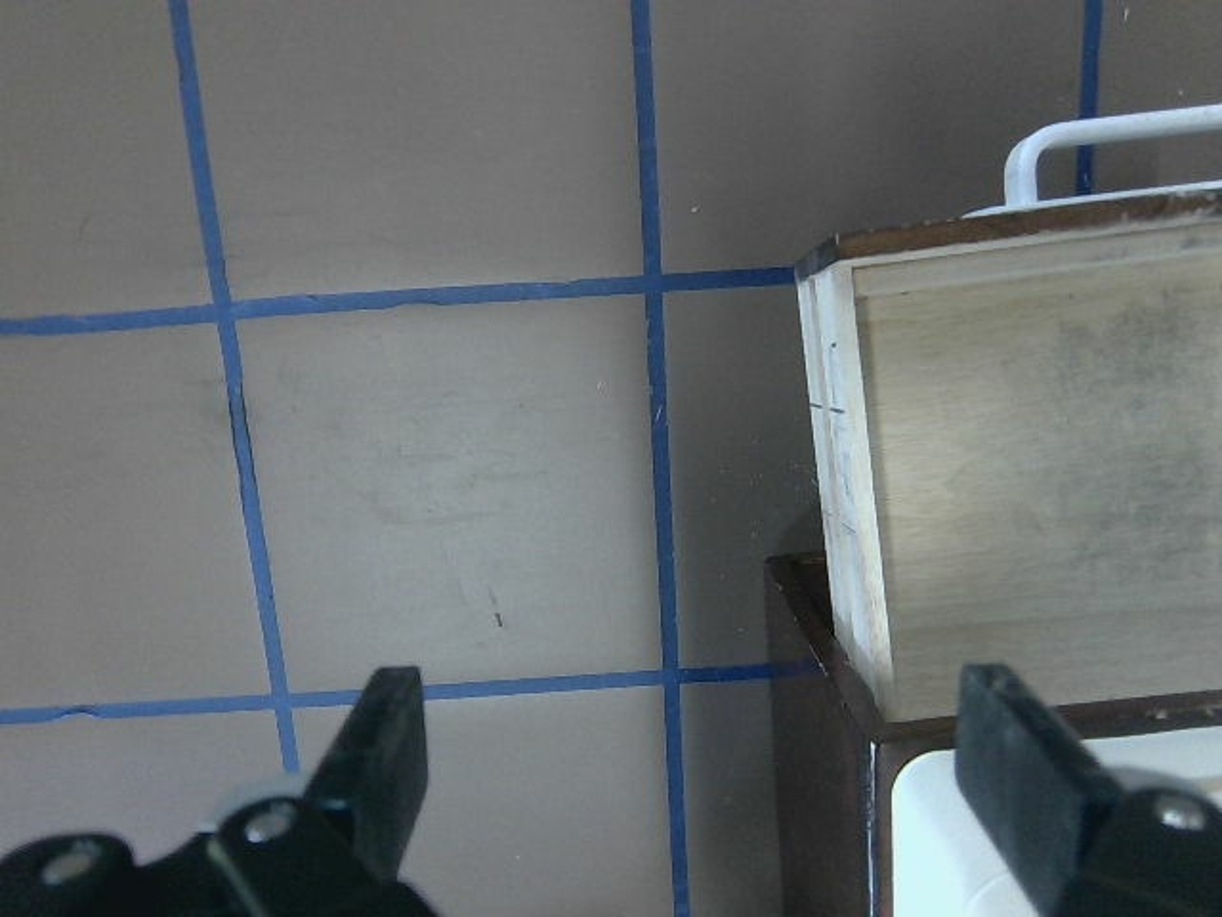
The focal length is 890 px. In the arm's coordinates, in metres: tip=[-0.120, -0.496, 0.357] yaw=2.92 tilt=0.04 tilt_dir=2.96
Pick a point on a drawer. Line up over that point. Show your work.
Drawer: at (1032, 480)
Going straight down, the gripper lands at: (638, 396)
Offset right in the image ≈ 0.174 m
Offset up in the image ≈ -0.024 m
Image right, in the arm's axes = (cos(yaw), sin(yaw)) = (cos(2.92), sin(2.92)) = (-0.976, 0.220)
Image up, in the arm's axes = (-sin(yaw), cos(yaw)) = (-0.220, -0.976)
Move = offset right * image right + offset up * image up = 0.174 * (-0.976, 0.220) + (-0.024) * (-0.220, -0.976) = (-0.165, 0.062) m
Goal = tip + move = (-0.120, -0.496) + (-0.165, 0.062) = (-0.285, -0.434) m
Length of the move = sqrt((-0.165)^2 + 0.062^2) = 0.176 m
Lined up before moving (within 0.02 m)? 0.176 >= 0.02, so no
